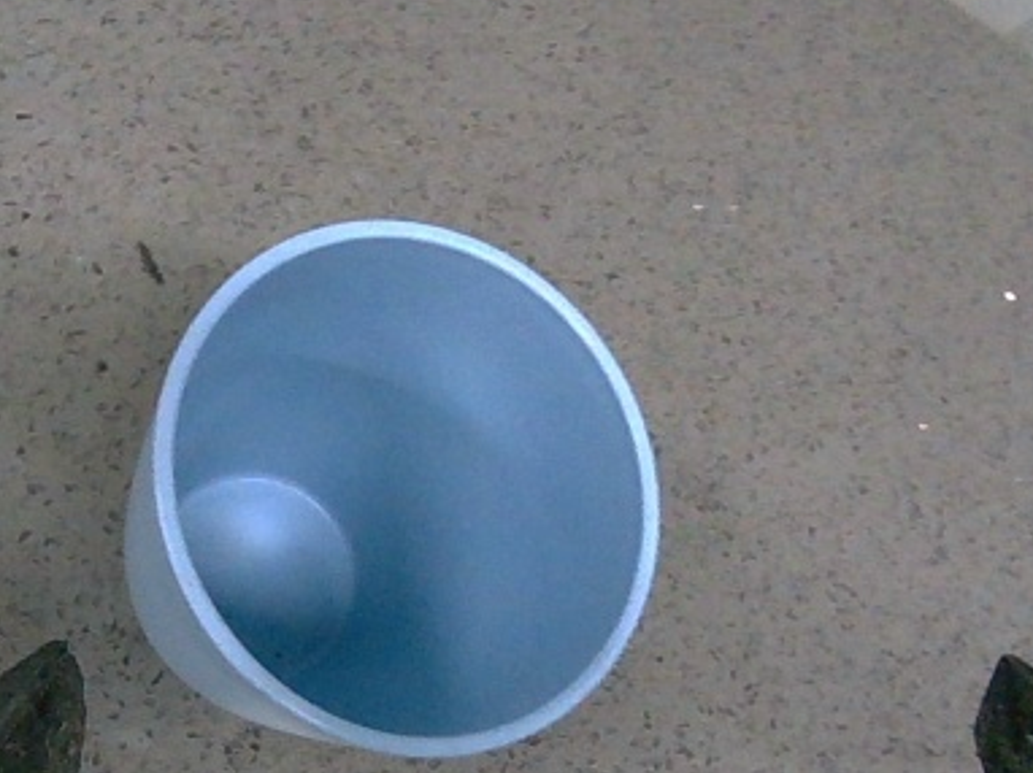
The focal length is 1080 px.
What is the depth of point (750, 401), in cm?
32.5
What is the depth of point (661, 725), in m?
0.28
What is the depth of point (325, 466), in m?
0.25
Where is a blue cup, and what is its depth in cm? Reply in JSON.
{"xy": [393, 509], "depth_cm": 23.9}
